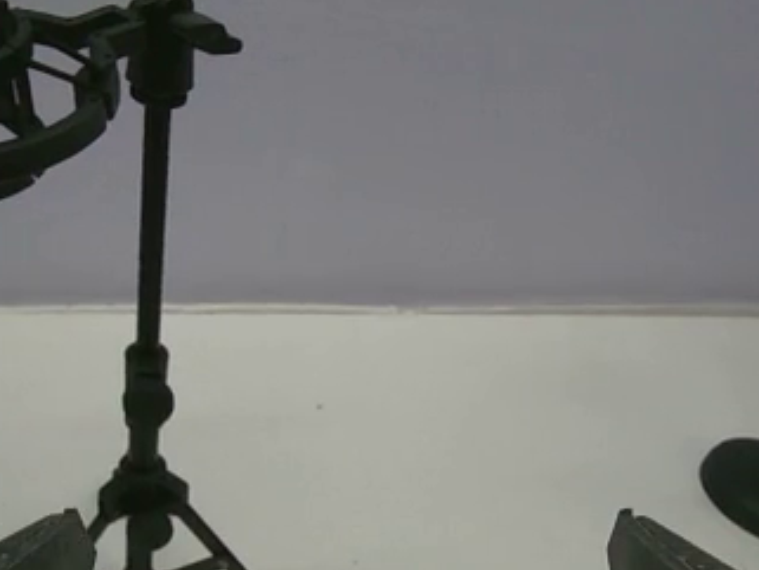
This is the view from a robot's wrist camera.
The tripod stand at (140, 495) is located 31.4 centimeters from the end effector's fingertips.
